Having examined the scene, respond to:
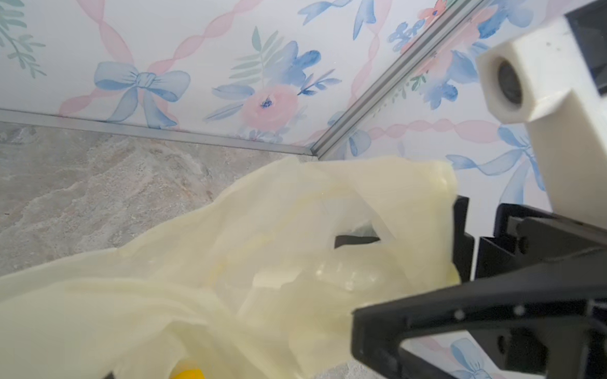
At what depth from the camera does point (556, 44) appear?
0.126 m

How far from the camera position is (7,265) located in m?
0.334

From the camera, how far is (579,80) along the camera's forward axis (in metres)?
0.125

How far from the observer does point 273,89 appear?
0.675 m

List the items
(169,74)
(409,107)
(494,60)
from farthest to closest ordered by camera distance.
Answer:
(409,107)
(169,74)
(494,60)

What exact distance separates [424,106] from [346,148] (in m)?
0.213

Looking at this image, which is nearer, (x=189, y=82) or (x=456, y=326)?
(x=456, y=326)

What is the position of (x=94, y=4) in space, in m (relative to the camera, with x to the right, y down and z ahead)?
(-0.250, -0.206, 0.390)

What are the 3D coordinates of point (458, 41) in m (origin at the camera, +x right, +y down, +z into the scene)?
(0.314, -0.287, 0.744)

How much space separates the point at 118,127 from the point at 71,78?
0.092m

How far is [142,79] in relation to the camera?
1.661 ft

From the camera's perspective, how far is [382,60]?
2.524 ft

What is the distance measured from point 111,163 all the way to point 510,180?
2.267ft

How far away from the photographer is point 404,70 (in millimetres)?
792

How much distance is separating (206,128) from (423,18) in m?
0.482

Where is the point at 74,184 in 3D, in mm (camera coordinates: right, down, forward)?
(-297, -6, 425)

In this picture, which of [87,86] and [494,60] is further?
[87,86]

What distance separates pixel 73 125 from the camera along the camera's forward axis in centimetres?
46.7

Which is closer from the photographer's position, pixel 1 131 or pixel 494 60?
pixel 494 60

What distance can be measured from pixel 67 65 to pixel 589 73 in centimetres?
52.4

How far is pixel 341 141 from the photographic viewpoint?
91.6cm

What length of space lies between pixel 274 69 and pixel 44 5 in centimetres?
35.5

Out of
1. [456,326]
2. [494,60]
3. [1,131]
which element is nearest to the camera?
[456,326]
